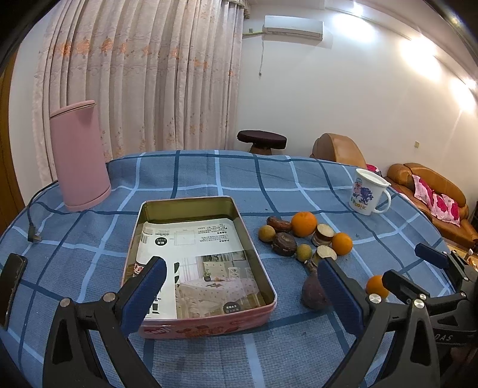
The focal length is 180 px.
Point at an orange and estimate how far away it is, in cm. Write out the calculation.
Position in the image: (304, 221)
Endpoints: (301, 211), (306, 236)
Size in the image = sqrt((306 - 301)^2 + (236 - 211)^2) = 25 px
Physical size: about 4.2 cm
Distance from the camera = focal length * physical size / size in the image = 180 * 4.2 / 25 = 30.2 cm
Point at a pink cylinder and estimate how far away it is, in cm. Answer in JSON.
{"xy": [83, 179], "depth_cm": 27.3}
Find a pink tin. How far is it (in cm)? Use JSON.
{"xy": [201, 208], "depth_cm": 30.6}
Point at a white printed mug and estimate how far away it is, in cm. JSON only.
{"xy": [369, 185], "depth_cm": 35.2}
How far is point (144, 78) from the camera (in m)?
0.875
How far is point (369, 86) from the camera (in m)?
1.628
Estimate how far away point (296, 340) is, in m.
0.148
